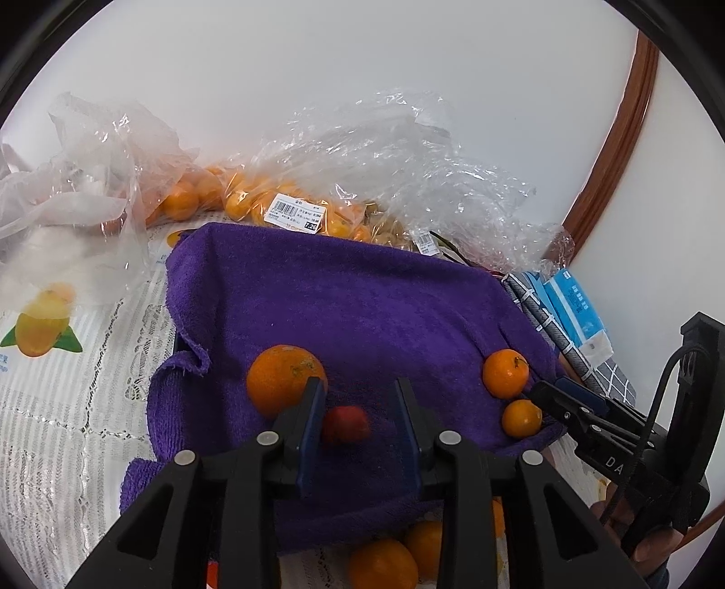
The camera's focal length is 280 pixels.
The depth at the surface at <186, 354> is 11 cm.
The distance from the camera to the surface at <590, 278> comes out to 51 cm.
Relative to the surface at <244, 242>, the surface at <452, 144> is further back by 16 cm.
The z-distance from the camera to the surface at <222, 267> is 18 cm.
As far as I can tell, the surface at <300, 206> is 27 cm from the camera.
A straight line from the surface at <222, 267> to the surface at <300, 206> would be 12 cm long.
